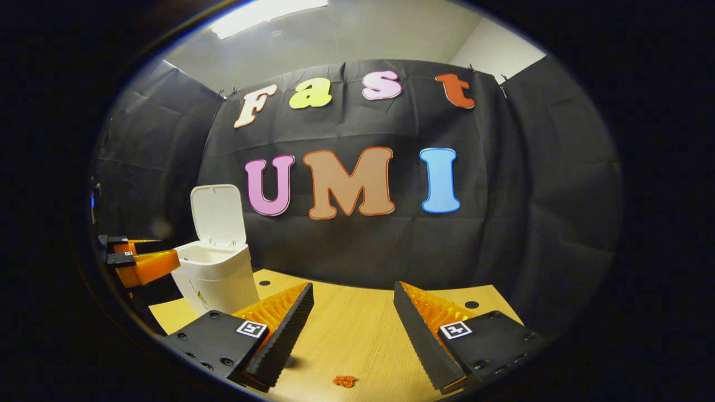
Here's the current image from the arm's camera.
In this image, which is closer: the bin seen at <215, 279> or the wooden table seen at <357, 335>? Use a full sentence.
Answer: Of the bin seen at <215, 279> and the wooden table seen at <357, 335>, the camera is closer to the bin.
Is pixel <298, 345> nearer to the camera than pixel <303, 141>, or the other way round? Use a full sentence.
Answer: The nearer to the camera, of pixel <303, 141> and pixel <298, 345>, is pixel <298, 345>.
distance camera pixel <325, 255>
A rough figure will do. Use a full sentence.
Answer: The image puts pixel <325, 255> at a depth of 0.74 m.
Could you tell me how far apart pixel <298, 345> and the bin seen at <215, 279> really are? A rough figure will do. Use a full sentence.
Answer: A straight line from pixel <298, 345> to the bin seen at <215, 279> would be 0.27 m long.
